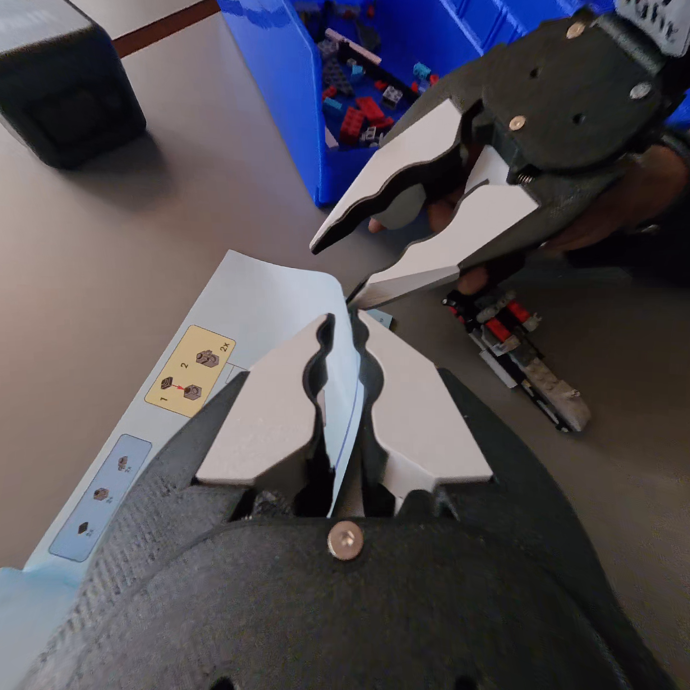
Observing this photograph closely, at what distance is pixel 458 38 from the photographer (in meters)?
0.273

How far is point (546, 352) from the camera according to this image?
231 millimetres

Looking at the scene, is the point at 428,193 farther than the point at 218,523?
Yes

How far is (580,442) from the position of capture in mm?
210

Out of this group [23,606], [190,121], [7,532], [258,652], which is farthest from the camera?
[190,121]

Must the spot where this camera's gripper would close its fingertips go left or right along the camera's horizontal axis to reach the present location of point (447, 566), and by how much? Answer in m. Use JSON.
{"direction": "right", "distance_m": 0.016}

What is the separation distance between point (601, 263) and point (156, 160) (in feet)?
1.158

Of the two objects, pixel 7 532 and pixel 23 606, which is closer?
pixel 23 606

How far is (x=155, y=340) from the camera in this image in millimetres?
175

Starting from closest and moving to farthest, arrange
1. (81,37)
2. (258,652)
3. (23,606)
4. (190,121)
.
(258,652) → (23,606) → (81,37) → (190,121)

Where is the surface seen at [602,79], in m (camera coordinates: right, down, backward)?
(0.106, -0.109, -0.119)

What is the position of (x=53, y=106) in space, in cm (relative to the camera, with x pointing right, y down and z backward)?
(-17.3, -14.1, -17.2)

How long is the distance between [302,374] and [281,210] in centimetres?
17.8

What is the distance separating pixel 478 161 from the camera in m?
0.153

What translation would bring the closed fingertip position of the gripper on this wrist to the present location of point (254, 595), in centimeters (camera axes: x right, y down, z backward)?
(-1.4, 5.4, 10.8)

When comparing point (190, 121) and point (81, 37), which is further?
point (190, 121)

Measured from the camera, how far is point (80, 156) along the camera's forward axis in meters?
0.198

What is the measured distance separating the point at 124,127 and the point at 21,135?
5.8 centimetres

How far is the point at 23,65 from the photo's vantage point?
15.4 cm

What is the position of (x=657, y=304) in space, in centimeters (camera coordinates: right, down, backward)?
(29.7, -3.8, -27.5)

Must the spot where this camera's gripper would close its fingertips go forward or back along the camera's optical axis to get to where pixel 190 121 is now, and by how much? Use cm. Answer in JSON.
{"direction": "forward", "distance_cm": 8.3}

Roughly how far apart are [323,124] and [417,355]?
0.144 meters

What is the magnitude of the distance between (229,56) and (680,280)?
1.613 feet

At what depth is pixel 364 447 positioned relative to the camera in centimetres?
17.7

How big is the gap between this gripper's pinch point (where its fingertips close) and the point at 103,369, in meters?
0.141

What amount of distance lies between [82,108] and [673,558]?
48.5 cm

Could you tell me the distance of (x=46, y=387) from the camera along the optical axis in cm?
15.6
